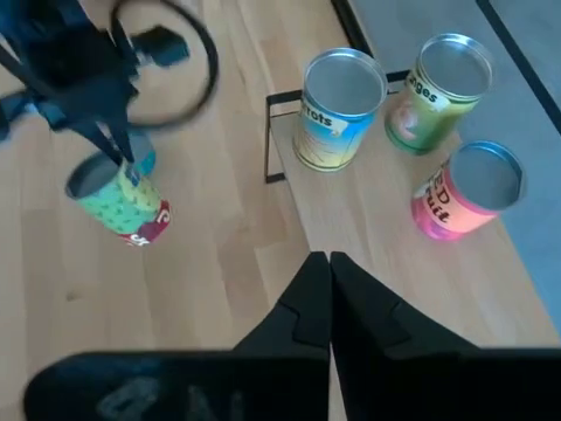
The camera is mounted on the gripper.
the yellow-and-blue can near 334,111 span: 11cm
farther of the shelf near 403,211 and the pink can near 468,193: The shelf
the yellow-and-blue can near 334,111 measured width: 6cm
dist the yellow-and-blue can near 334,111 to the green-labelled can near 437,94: 9cm
